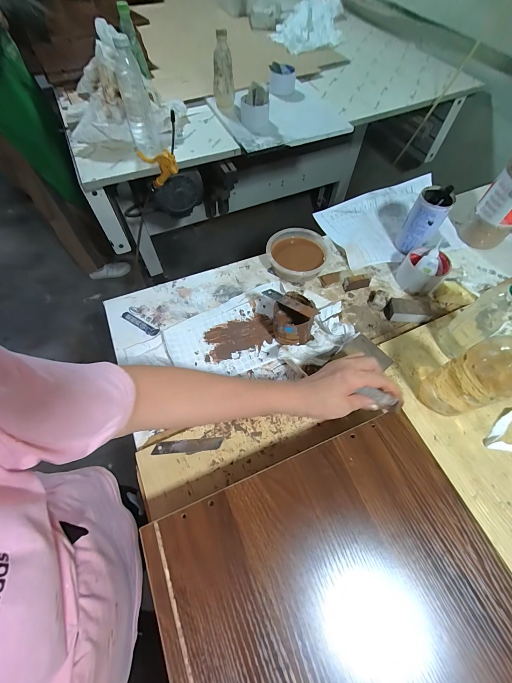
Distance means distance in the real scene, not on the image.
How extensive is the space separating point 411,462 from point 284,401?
177mm

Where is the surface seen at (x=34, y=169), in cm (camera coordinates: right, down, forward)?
(-81.7, -63.3, 105.8)

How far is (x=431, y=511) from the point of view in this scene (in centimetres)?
33.5

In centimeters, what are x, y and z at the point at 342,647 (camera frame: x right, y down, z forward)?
(8.2, 29.1, 27.3)

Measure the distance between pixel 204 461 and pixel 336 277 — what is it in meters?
0.427

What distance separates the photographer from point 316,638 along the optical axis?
0.277m

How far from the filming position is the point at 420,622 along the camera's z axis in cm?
28.6

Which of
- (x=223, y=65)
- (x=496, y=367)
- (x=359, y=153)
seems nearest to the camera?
(x=496, y=367)

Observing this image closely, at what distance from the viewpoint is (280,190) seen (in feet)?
5.009

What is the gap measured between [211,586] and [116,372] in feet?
0.791

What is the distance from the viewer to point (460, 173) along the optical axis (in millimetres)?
1177

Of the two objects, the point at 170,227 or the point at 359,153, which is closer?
the point at 170,227

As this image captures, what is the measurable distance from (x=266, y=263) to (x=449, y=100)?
1095 millimetres

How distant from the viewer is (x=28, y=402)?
0.672 ft

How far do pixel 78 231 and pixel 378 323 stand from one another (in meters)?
1.546

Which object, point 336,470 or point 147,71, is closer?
point 336,470

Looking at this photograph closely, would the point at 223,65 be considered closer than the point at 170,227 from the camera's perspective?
Yes

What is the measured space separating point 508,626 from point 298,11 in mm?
1989

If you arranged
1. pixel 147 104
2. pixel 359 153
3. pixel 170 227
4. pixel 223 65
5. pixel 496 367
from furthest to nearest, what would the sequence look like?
pixel 359 153, pixel 170 227, pixel 223 65, pixel 147 104, pixel 496 367

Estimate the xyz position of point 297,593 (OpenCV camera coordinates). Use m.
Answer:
(0.042, 0.257, 0.294)

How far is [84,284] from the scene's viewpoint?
1657 millimetres

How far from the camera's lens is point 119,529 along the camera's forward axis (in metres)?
0.407

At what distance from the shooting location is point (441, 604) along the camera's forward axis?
0.964ft
